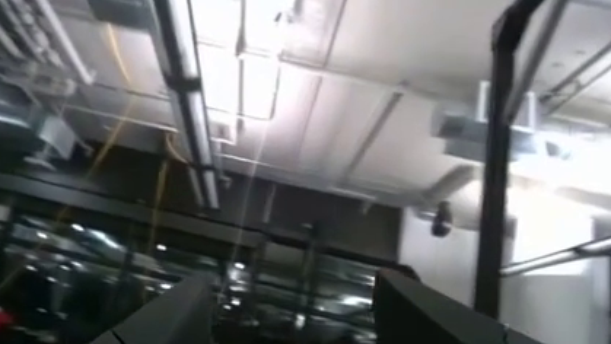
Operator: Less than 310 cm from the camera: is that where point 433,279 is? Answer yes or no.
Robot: No.
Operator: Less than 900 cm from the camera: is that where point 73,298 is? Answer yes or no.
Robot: Yes.
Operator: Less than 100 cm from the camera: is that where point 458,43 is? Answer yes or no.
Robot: No.
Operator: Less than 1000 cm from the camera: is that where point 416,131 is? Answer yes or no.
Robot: Yes.
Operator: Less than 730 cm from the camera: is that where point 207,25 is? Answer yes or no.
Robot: Yes.
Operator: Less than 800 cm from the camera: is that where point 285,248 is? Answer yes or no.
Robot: Yes.
